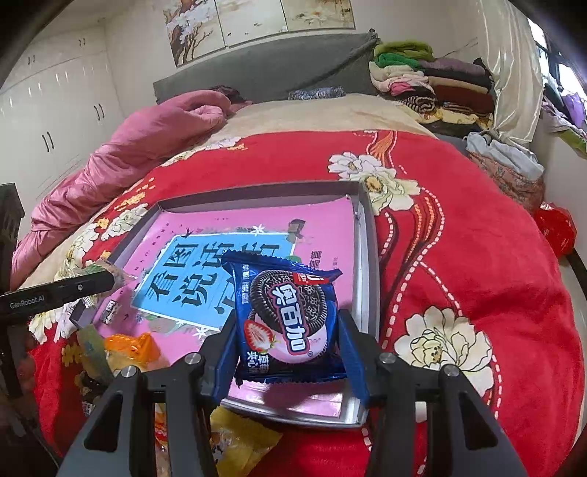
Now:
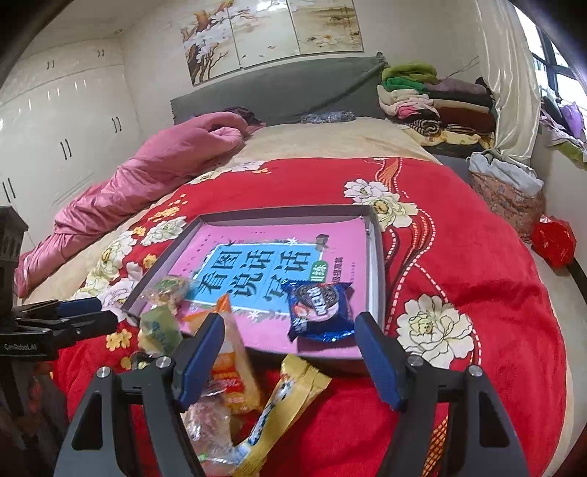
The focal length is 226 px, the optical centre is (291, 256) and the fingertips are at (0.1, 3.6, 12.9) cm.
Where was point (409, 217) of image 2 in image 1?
[410, 197]
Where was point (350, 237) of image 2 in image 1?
[332, 223]
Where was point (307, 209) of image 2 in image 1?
[282, 188]
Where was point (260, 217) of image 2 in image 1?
[225, 199]
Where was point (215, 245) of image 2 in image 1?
[172, 236]
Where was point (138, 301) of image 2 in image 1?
[87, 310]
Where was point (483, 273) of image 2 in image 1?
[504, 275]
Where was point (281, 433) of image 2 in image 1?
out of view
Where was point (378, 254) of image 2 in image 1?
[370, 246]
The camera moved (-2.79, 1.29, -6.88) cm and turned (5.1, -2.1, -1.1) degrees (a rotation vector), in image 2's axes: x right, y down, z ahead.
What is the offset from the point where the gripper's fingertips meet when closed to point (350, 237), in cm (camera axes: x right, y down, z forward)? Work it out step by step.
Match in image 1: (332, 223)
Lens distortion: small
Without the rotation = (332, 223) rotated by (-5.1, 2.1, 1.1) degrees = (341, 244)
Shift in x = 341 - 350 = -9 px, too small to triangulate
Estimated depth ≈ 29.0 cm
Right of the camera ≈ 7.8 cm
Down from the camera ≈ -2.5 cm
Offset = (right, down, depth) - fingertips = (7.8, -2.5, 29.0) - (0.1, 3.6, 12.9) = (7.7, -6.1, 16.1) cm
Between the fingers? no
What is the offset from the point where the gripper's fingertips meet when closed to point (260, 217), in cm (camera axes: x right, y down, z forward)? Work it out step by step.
Match in image 1: (225, 199)
Lens distortion: too large to triangulate
Estimated depth ≈ 36.1 cm
Right of the camera ≈ -4.9 cm
Down from the camera ≈ -6.5 cm
Offset = (right, down, depth) - fingertips = (-4.9, -6.5, 36.1) - (0.1, 3.6, 12.9) = (-5.0, -10.1, 23.2) cm
Between the fingers? no
